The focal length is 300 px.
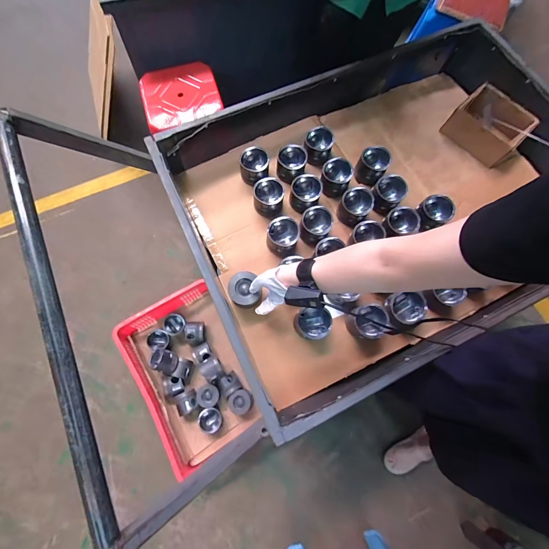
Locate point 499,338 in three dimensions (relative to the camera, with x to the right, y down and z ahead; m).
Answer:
(0.356, 0.100, 0.500)

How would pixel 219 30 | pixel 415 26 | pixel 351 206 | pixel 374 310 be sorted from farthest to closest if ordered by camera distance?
pixel 415 26 > pixel 219 30 > pixel 351 206 > pixel 374 310

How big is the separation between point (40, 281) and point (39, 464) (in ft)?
3.677

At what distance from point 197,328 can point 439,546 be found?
1.201 m

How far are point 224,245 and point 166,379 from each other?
25.05 inches

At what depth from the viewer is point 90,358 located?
47.39 inches

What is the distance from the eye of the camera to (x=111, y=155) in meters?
0.680

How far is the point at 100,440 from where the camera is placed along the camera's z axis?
3.677ft

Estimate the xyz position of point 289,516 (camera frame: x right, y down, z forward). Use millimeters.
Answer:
(52, 922, 1176)

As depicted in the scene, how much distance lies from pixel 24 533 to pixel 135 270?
104.5 cm

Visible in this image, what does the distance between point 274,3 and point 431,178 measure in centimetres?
77.8

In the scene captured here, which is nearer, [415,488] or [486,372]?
[486,372]

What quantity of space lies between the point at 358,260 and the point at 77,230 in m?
1.378

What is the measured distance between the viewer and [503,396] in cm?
50.8

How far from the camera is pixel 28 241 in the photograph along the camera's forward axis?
454mm

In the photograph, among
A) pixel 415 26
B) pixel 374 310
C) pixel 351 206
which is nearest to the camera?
pixel 374 310

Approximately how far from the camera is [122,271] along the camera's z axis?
1.342m

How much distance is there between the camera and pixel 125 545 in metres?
0.395

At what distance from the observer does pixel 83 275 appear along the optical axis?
1280 millimetres

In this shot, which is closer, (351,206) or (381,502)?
(351,206)

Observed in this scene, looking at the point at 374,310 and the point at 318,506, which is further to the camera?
the point at 318,506

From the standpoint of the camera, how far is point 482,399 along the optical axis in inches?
21.49

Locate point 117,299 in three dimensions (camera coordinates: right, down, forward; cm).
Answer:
(-69.7, 10.7, 128.5)
